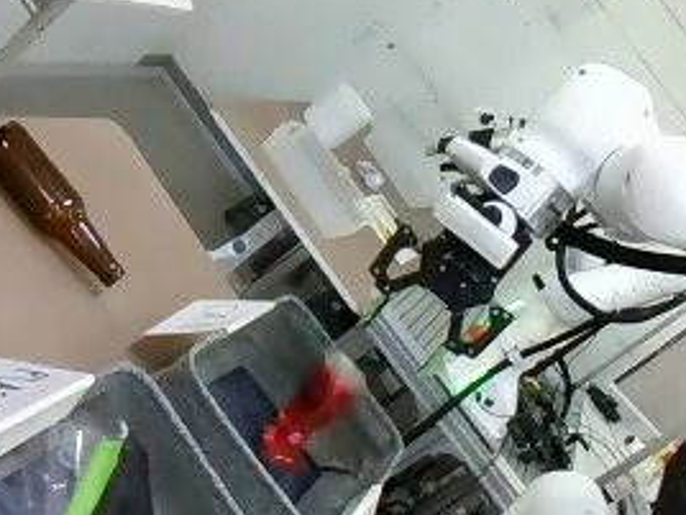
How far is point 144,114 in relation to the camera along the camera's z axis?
133.20 inches

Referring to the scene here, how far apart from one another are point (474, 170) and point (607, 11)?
258.6 centimetres

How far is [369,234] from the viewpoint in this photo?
2.236 meters

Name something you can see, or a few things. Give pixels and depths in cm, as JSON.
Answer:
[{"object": "red can", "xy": [313, 418], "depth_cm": 98.0}]

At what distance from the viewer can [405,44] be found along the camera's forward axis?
341.6 cm

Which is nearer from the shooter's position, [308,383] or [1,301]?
[1,301]

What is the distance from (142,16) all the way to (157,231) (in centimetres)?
232.8

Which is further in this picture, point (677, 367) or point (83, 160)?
point (677, 367)

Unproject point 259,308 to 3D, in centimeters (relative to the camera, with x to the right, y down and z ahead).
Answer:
(-8.6, 5.3, 95.6)

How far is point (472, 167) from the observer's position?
2.747ft

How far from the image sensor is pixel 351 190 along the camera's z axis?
2303mm

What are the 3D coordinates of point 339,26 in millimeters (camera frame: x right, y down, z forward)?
(-14, -878, 3476)

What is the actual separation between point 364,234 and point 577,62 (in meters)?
1.442

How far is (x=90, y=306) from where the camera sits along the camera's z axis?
906 mm

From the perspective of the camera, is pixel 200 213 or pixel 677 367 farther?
pixel 200 213

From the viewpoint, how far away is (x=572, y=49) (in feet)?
10.586

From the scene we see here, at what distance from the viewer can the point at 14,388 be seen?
0.636 m

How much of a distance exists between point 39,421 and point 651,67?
2.949 meters
